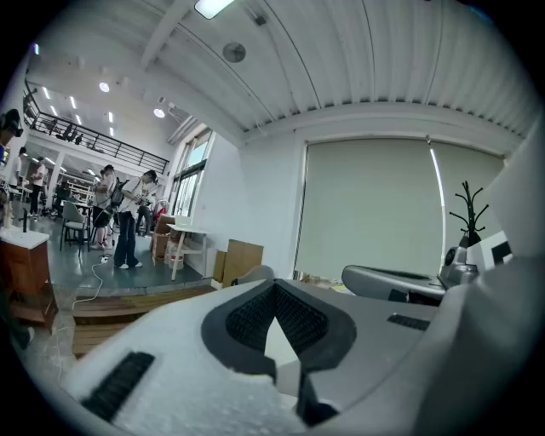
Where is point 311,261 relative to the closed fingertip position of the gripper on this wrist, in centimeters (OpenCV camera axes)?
(45.5, 45.9, 134.8)

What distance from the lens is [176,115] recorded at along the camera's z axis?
3.637 meters

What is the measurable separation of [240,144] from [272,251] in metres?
1.889

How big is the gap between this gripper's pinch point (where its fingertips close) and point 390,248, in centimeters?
156.4

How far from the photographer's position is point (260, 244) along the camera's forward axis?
5.294ft

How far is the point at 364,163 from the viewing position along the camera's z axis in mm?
1287

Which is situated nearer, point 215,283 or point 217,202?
point 215,283

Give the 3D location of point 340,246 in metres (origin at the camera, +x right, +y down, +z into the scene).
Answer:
(0.757, 0.317, 1.322)

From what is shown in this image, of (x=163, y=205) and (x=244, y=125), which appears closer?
(x=244, y=125)

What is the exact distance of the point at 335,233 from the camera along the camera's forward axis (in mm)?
1374

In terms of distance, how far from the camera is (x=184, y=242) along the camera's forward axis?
2291 millimetres

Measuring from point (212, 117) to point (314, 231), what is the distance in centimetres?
210.5

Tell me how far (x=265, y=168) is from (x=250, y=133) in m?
0.797

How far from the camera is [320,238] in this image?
1449 mm

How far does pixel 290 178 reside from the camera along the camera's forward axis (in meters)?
1.546

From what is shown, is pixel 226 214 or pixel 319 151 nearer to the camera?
pixel 319 151

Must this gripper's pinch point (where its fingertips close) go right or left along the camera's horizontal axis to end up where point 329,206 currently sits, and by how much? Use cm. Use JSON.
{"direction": "right", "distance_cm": 67.5}

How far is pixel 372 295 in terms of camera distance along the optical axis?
0.093 m

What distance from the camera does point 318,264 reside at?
1407 mm

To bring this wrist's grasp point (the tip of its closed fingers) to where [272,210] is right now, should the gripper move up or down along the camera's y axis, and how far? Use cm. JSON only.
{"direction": "up", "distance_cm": 14.7}

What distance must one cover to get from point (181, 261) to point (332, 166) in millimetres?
2804

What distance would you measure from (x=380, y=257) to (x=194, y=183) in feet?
15.141

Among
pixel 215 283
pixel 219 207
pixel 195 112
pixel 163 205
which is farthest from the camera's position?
pixel 163 205

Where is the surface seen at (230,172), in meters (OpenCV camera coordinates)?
(-0.762, -0.831, 2.194)

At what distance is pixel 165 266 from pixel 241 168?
2.178 meters

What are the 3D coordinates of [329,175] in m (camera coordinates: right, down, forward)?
(0.714, -0.535, 1.500)

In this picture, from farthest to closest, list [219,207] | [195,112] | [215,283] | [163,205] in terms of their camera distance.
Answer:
[163,205] → [219,207] → [215,283] → [195,112]
